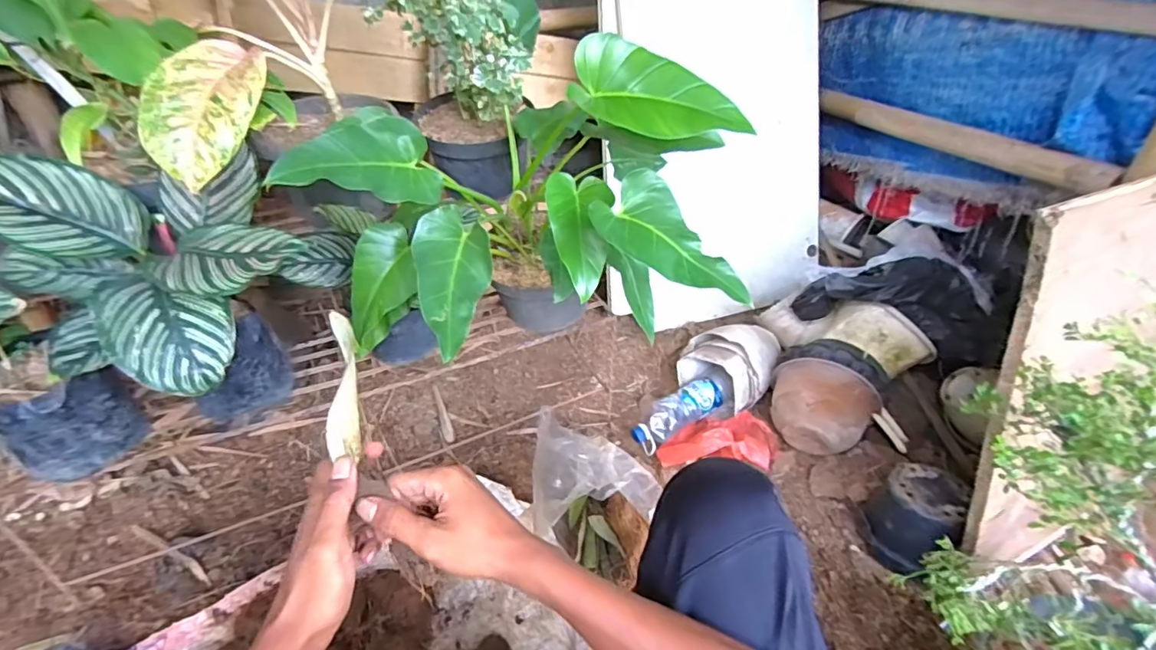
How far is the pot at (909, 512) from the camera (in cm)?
92.8
